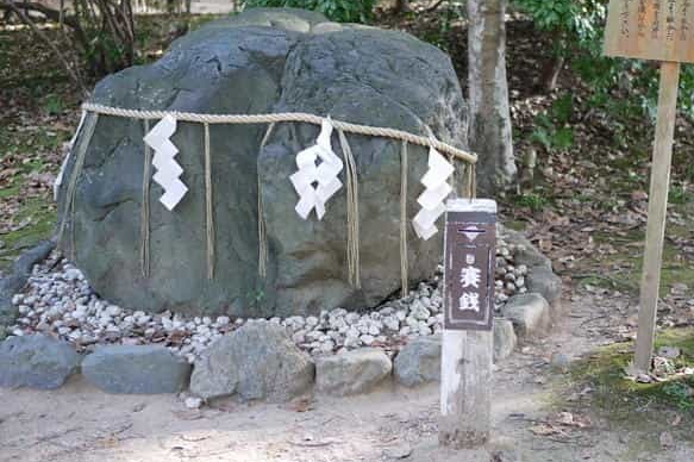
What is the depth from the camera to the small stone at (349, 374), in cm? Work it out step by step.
Edges: (314, 376), (392, 367)
Real span across the line of sight ≈ 38.7 cm
Apparent span = √((392 - 314)² + (376 - 367)²) = 79 px
Focal length ≈ 970 px
Depth = focal length · real span / apparent span = 970 · 38.7 / 79 = 475.2 cm
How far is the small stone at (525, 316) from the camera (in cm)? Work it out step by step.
Edges: (516, 295), (544, 332)
Real span across the line of sight ≈ 26.3 cm
Apparent span = √((544 - 516)² + (332 - 295)²) = 46 px
Depth = focal length · real span / apparent span = 970 · 26.3 / 46 = 554.6 cm
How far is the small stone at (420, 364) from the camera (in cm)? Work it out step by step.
Edges: (417, 337), (417, 386)
Real span across the line of sight ≈ 24.6 cm
Apparent span = 386 - 337 = 49 px
Depth = focal length · real span / apparent span = 970 · 24.6 / 49 = 487.0 cm
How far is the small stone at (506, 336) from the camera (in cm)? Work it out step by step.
Edges: (502, 317), (502, 360)
Real span across the line of sight ≈ 22.8 cm
Apparent span = 360 - 317 = 43 px
Depth = focal length · real span / apparent span = 970 · 22.8 / 43 = 514.3 cm
